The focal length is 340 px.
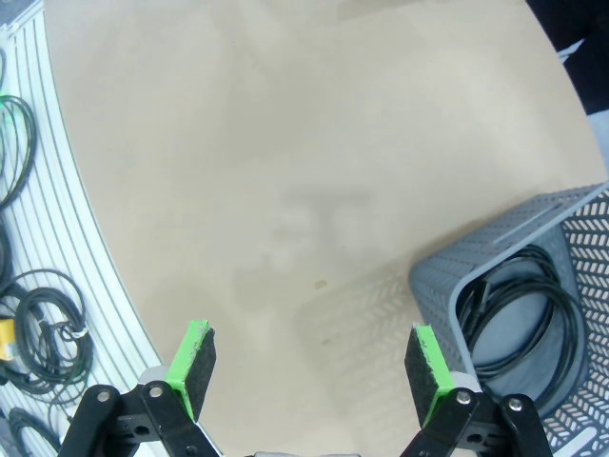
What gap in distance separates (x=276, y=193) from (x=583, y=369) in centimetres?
46.5

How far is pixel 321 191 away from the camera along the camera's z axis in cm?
32.8

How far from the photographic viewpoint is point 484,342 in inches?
13.07

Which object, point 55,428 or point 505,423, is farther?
point 55,428

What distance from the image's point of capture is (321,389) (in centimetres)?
33.9

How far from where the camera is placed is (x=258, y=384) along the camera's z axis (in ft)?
1.111

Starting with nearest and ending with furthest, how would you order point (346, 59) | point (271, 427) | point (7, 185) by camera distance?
point (346, 59), point (271, 427), point (7, 185)

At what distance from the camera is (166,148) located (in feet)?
1.067

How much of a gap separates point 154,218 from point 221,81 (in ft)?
0.508

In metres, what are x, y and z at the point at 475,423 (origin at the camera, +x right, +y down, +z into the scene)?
(0.048, 0.053, 0.080)

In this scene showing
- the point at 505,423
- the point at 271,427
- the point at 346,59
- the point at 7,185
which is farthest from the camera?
the point at 7,185

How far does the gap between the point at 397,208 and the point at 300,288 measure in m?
0.122

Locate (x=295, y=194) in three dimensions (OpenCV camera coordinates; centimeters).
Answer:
(-0.8, -4.0, 32.8)

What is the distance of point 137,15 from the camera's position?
0.316m

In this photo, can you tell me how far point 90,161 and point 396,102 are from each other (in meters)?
0.332

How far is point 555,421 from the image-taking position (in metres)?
0.315

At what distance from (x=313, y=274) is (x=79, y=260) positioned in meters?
0.399

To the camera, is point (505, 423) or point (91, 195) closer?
point (505, 423)

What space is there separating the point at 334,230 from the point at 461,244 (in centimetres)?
12.3

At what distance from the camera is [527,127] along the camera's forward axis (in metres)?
0.323

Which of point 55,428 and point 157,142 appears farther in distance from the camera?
point 55,428

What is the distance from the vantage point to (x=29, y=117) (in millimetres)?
455

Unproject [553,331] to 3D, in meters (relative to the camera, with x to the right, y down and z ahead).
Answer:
(0.302, 0.115, 0.332)
